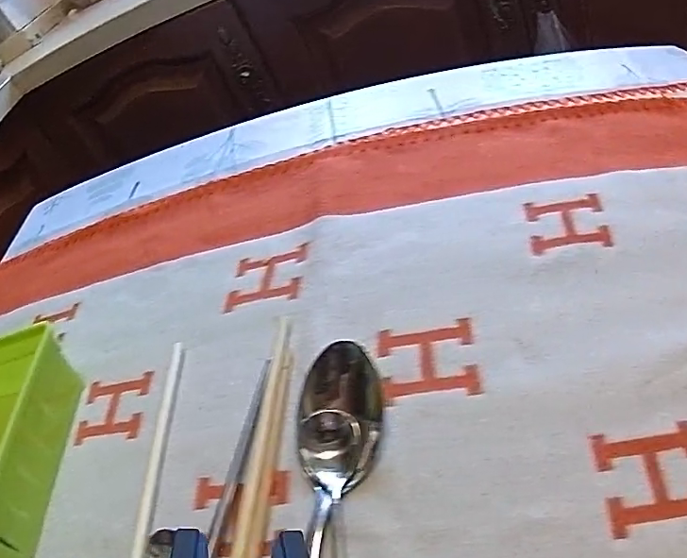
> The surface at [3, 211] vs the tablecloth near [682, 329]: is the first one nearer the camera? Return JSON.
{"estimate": false}
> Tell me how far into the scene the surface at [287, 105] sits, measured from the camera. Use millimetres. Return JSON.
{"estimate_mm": 807}
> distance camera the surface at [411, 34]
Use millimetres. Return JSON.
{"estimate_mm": 744}
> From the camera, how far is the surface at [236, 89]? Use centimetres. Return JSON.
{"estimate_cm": 78.6}
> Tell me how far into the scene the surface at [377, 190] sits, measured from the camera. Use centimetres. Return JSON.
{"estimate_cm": 37.0}
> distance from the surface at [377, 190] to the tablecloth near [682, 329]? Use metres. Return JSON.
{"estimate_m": 0.204}
